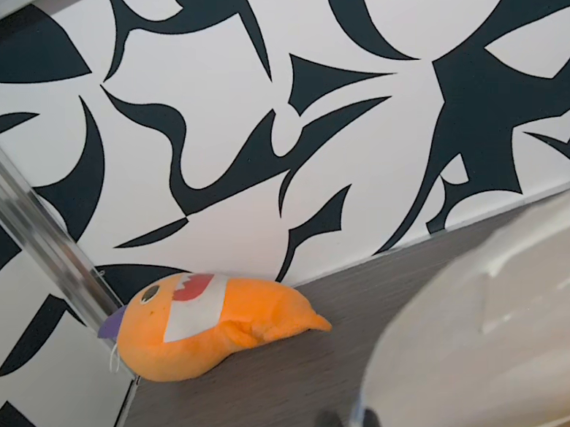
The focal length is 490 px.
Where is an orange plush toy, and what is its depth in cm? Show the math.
Position in the image: (199, 316)
Endpoints: (117, 349), (291, 288)
Size in the image = sqrt((291 - 117)^2 + (349 - 288)^2) = 184 px
Physical size ≈ 18.5 cm
Distance = focal length * physical size / size in the image = 490 * 18.5 / 184 = 49.3 cm
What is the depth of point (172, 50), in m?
0.503
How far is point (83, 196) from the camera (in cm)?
57.2
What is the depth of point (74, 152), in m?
0.547
